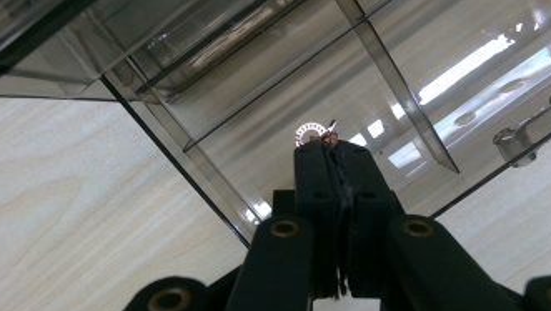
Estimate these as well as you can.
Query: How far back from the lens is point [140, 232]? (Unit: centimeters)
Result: I'd say 17.5 cm.
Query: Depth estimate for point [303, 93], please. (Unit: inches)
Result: The camera is 6.4 in from point [303, 93].
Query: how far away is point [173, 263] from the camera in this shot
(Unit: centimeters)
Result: About 17.6 cm from the camera.
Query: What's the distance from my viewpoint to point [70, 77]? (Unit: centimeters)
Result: The camera is 8.4 cm from point [70, 77].
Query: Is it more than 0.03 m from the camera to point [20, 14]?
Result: Yep.
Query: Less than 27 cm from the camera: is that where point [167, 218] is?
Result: Yep.
